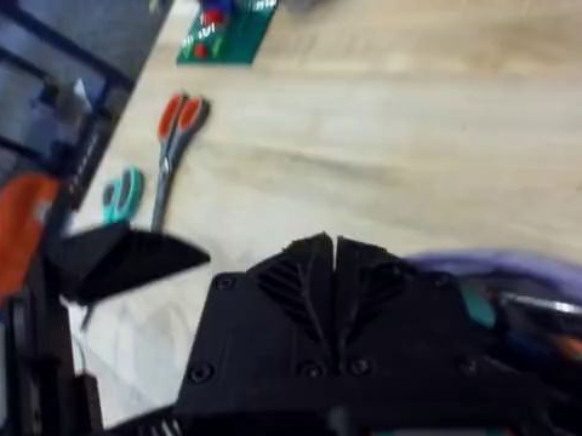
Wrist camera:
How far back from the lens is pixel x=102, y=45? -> That's 103.2 in.
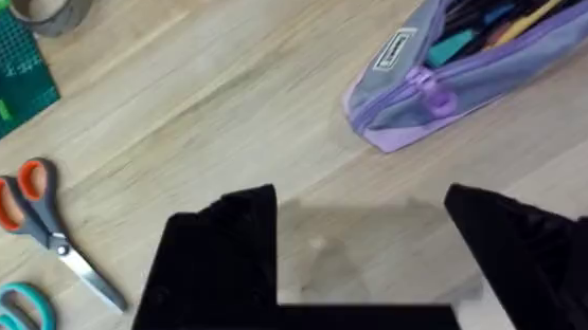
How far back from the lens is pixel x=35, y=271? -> That's 15.4 in.
